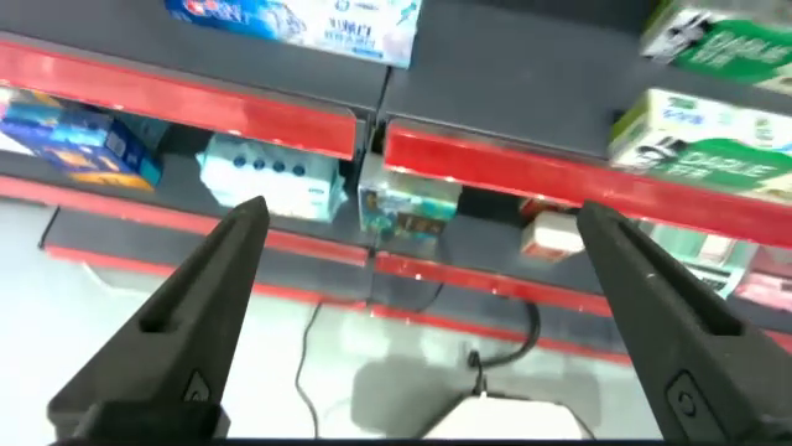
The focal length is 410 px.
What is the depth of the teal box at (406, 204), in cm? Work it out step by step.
Real size ≈ 13.8 cm
Opposite edges: (358, 188), (449, 220)
Size in the image = sqrt((449 - 358)^2 + (220 - 188)^2) = 96 px
Distance = focal length * real size / size in the image = 410 * 13.8 / 96 = 58.9 cm
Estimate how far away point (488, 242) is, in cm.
71.6
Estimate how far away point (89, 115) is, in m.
0.570
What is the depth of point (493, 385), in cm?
112.6
